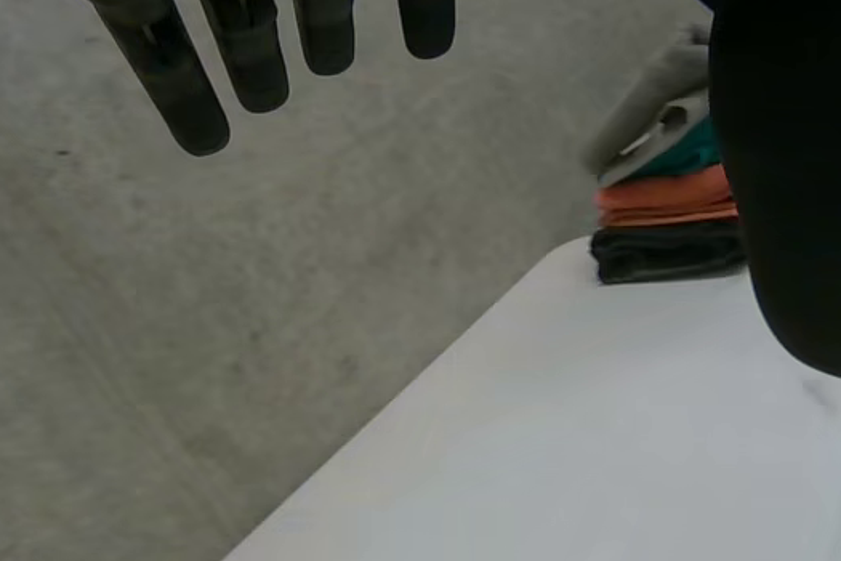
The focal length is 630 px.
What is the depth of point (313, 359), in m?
0.744
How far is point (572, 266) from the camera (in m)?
0.900
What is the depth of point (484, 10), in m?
1.019
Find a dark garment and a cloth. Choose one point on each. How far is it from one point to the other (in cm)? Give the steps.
Dark garment: pixel (676, 252), depth ≈ 65.6 cm
Cloth: pixel (697, 196), depth ≈ 64.0 cm
Offset in the image plane ≈ 5.9 cm
Depth offset = 65.6 - 64.0 = 1.6 cm
Distance = √(offset in the image plane² + depth offset²) = √(5.9² + 1.6²) = 6.1 cm
